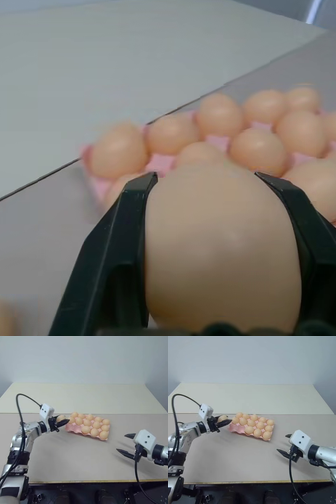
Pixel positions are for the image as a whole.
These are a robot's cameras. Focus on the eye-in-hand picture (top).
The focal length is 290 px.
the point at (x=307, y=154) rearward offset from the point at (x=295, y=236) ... 143 mm
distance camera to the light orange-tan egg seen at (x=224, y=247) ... 62 mm
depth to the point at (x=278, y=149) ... 195 mm
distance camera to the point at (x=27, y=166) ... 218 mm
